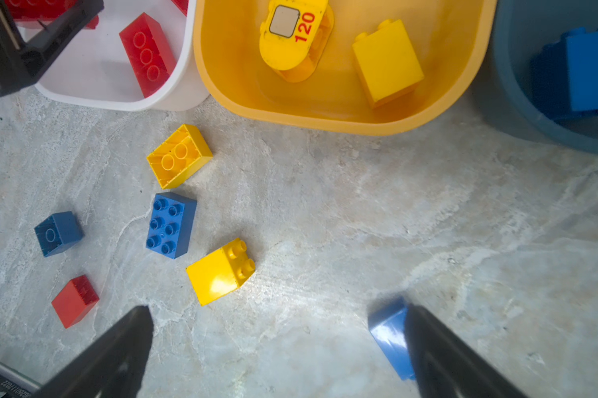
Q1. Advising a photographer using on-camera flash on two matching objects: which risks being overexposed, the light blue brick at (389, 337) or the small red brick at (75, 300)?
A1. The light blue brick

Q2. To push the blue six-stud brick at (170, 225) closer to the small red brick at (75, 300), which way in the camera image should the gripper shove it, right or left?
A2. Left

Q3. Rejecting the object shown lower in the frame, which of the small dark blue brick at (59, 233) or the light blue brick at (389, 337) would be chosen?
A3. The small dark blue brick

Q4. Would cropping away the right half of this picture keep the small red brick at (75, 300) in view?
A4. Yes

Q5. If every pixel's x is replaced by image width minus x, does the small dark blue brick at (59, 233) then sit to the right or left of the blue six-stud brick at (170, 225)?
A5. Right

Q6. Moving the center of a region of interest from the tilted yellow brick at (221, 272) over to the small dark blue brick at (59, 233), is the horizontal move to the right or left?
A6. Left

